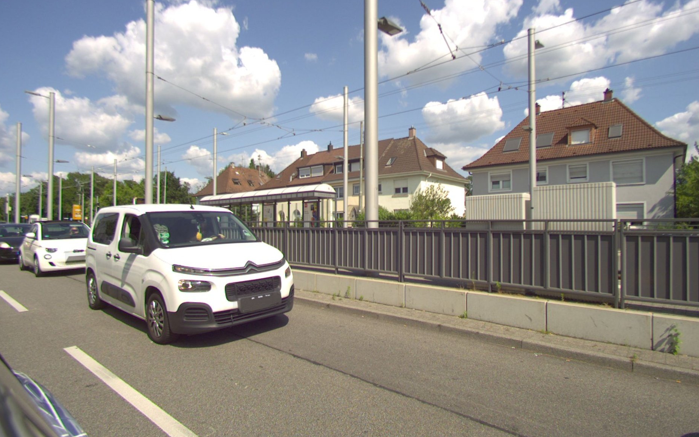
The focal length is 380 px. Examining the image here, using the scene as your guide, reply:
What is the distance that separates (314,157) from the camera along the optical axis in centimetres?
5068

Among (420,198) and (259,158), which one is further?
(259,158)

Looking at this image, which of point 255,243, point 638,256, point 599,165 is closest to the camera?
point 638,256

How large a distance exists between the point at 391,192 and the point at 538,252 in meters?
32.9

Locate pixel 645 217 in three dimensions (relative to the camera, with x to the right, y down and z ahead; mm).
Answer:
(3123, -4, 4002)

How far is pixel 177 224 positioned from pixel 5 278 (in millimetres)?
6504

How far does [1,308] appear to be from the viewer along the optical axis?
6.52 m

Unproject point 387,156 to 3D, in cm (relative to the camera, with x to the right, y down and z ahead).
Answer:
(409, -651, 4085)

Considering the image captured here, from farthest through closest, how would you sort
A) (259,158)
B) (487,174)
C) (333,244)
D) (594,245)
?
(259,158)
(487,174)
(333,244)
(594,245)

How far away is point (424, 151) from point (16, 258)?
113 feet

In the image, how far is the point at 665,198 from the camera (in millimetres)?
23824

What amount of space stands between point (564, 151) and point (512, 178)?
4.00 meters

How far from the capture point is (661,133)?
24.7 metres

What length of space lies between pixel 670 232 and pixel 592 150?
88.0ft

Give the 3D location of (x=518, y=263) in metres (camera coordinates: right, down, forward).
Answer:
(2.18, 0.56, 4.86)

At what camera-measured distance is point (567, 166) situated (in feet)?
89.9

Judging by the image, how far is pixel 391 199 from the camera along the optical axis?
1472 inches

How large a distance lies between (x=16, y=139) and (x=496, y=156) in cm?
3800

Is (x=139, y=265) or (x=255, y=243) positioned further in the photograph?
(x=255, y=243)

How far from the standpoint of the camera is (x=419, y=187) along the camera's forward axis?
3537 centimetres

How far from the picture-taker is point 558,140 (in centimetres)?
2926

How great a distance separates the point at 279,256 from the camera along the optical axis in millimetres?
5325

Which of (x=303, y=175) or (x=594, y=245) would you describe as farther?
(x=303, y=175)
